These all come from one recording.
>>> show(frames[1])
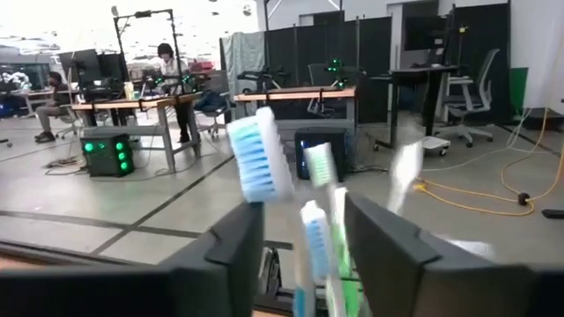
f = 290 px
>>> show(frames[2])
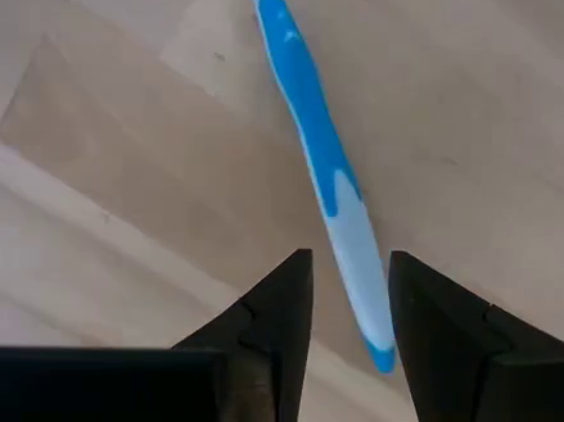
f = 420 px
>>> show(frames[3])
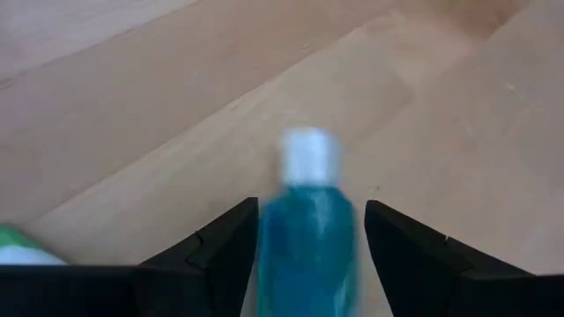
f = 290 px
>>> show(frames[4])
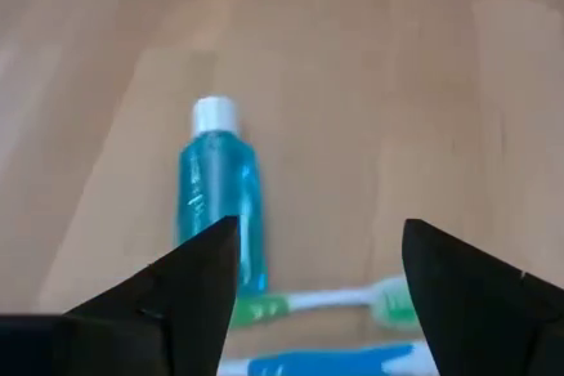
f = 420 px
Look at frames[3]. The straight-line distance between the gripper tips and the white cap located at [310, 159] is 2.0 cm.
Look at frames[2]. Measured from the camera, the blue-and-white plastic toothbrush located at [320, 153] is 11.4 cm away.
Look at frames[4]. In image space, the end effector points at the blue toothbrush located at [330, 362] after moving down.
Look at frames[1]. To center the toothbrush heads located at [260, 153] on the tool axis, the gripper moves 1.7 cm to the left and 2.5 cm up.
